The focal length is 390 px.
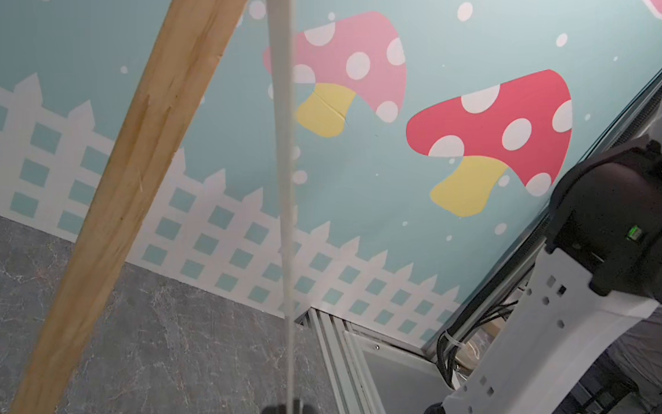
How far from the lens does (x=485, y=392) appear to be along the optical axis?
0.35 metres

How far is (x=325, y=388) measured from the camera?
54.0 cm

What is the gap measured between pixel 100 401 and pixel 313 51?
42.4cm

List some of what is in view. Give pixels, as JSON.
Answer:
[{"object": "card", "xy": [279, 110]}]

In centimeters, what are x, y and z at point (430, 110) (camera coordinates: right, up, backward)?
(13.4, 12.6, -56.2)

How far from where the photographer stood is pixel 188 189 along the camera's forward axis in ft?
1.71

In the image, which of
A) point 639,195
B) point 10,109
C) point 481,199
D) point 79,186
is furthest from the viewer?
point 481,199

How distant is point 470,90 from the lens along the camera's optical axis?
56.5cm

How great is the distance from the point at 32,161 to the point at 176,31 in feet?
1.39

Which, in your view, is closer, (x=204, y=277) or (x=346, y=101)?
(x=346, y=101)

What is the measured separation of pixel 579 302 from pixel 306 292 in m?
0.43

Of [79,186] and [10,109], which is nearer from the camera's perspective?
[10,109]

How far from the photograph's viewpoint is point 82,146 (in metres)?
0.46

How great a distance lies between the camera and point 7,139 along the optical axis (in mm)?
431

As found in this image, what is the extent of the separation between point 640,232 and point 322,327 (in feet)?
1.56

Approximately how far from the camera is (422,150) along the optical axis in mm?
590

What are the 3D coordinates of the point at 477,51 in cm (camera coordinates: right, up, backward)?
(18.8, 19.2, -54.1)

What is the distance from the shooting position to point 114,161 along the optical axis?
18.2 centimetres
